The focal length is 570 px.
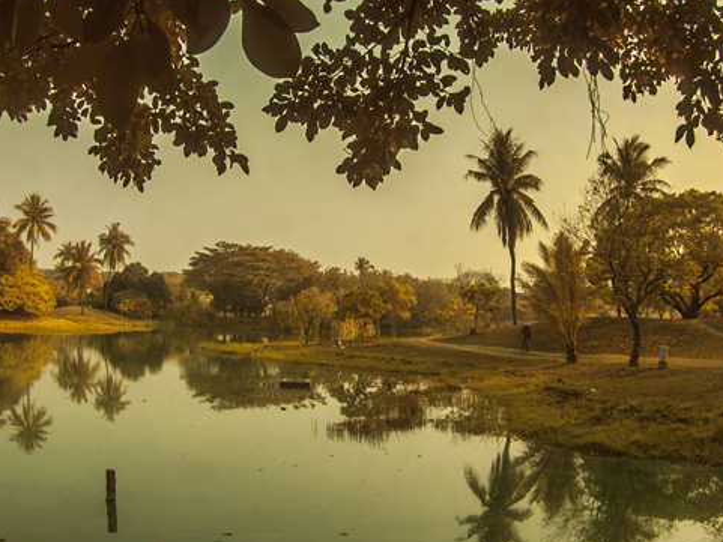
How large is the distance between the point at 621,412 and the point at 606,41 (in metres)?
10.6

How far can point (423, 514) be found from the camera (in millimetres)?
7235

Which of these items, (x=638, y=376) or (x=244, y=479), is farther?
(x=638, y=376)

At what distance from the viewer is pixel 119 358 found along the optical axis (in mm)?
23584

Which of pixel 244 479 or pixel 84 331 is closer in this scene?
pixel 244 479

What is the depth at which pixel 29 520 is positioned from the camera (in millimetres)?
6415

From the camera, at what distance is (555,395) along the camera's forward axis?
535 inches

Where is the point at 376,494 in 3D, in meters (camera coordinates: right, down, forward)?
(0.15, 2.99, 7.88)

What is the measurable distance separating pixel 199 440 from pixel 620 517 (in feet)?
23.0

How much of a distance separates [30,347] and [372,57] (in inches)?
1112

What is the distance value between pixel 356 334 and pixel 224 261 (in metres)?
24.0

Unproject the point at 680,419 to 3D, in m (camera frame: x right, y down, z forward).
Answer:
(5.29, 2.47, 10.25)

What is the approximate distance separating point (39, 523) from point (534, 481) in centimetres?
652

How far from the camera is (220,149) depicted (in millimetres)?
2002

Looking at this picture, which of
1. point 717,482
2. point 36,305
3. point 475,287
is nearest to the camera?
point 717,482

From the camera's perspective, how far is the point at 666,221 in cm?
1595

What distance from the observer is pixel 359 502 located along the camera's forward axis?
24.8ft

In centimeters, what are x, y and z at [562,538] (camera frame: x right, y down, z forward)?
(212, 286, 649)

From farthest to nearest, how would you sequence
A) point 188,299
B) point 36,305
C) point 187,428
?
point 188,299, point 36,305, point 187,428

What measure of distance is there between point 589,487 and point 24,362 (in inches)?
765

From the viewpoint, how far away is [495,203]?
26190mm

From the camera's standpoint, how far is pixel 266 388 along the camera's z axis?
55.4 feet

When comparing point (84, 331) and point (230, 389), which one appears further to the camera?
point (84, 331)
